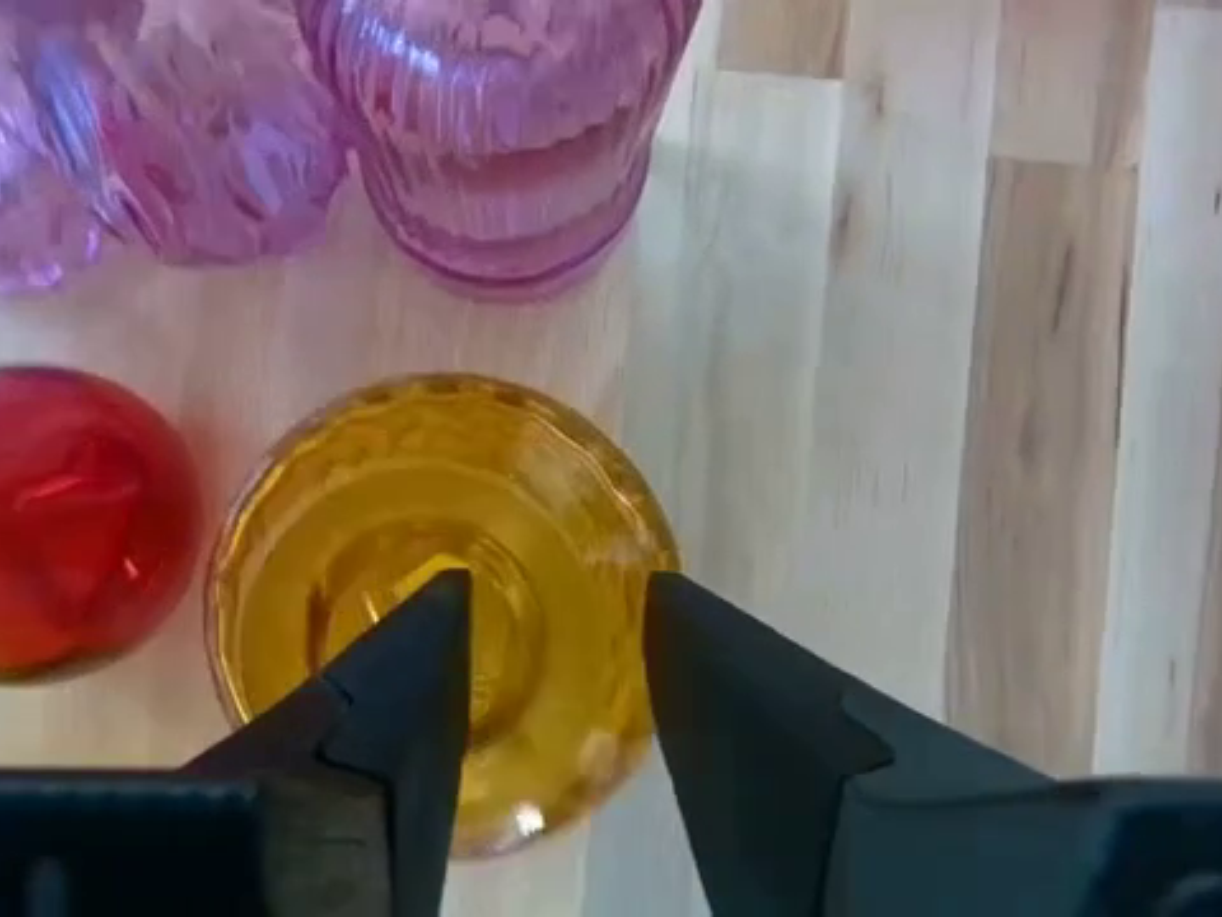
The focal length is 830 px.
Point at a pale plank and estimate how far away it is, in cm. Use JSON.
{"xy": [1057, 250], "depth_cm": 23.9}
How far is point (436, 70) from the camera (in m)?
0.110
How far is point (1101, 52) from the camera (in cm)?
24.0
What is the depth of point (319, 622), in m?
0.113
